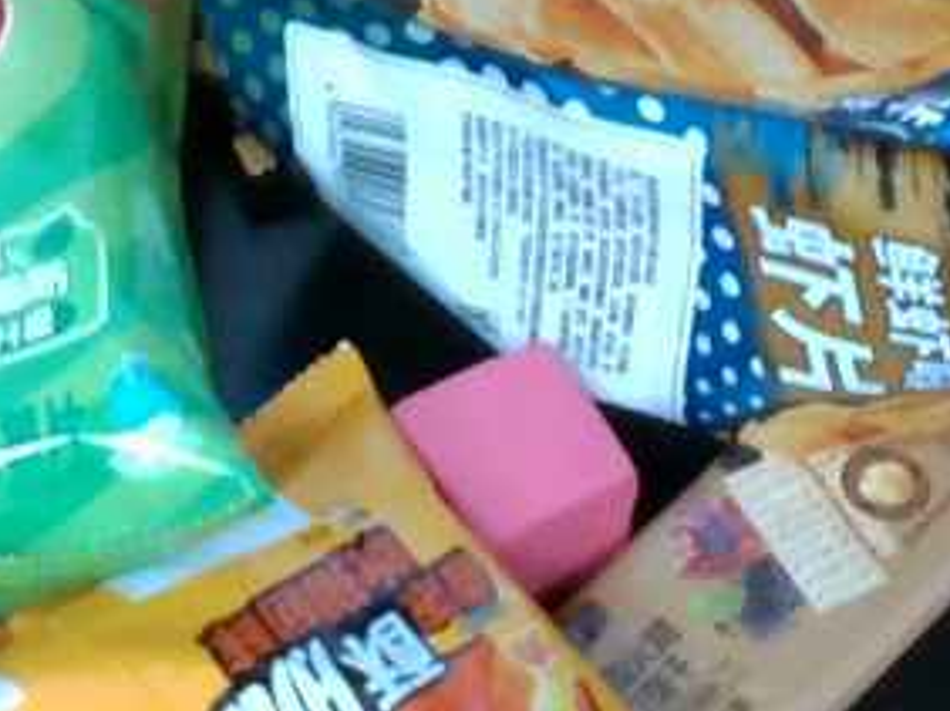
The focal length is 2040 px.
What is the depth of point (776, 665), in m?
0.397
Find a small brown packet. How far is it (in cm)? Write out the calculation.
Position in the image: (752, 614)
Edges: (718, 459), (898, 651)
Apparent size = sqrt((898 - 718)^2 + (651 - 459)^2) = 263 px
Real size ≈ 5.3 cm
Depth = focal length * real size / apparent size = 2040 * 5.3 / 263 = 41.1 cm
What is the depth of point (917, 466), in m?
0.421
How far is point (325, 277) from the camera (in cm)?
45.3
